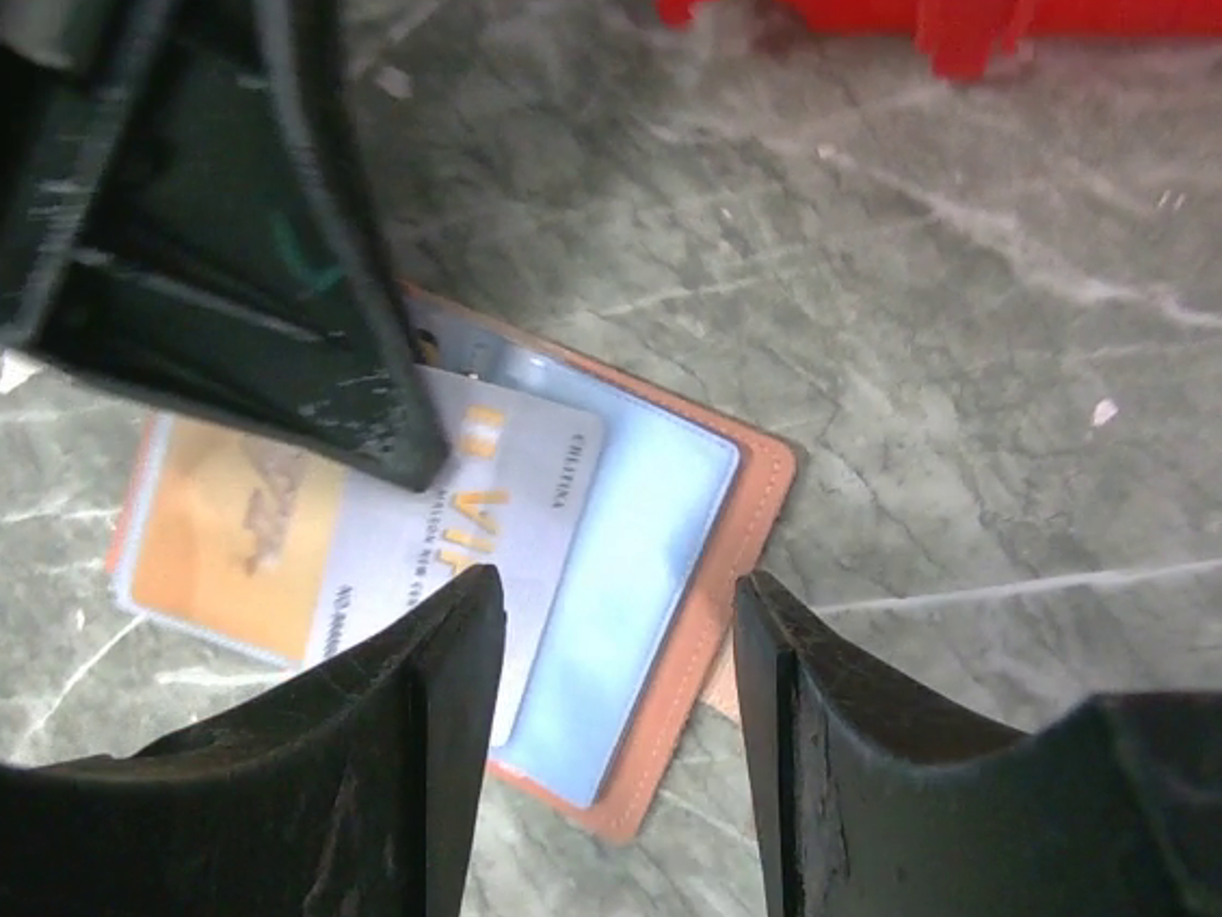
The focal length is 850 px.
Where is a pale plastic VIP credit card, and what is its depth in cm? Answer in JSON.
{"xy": [267, 550], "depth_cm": 20.5}
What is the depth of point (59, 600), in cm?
24.6
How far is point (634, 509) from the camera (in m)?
0.19
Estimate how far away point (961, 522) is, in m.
0.18
